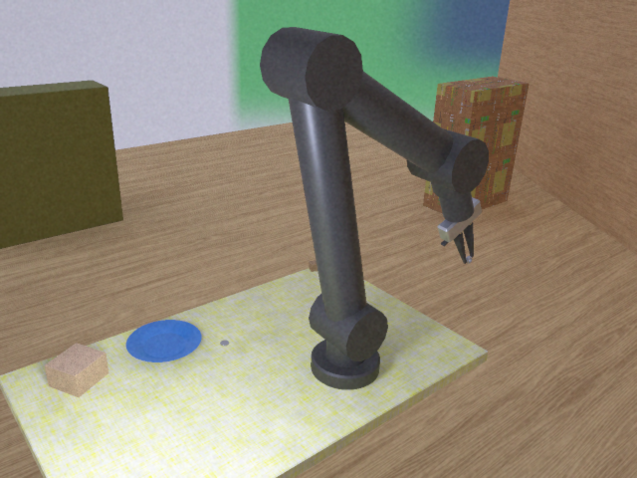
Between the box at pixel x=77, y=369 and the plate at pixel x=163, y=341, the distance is 8 in.
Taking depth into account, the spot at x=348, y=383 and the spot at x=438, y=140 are 20 in apart.
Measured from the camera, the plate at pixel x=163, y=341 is 50 in away.
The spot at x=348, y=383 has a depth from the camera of 45 in.
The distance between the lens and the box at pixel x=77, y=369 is 43 in.
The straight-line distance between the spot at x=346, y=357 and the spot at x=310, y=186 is 15 in.
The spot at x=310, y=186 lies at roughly 38 in from the camera.
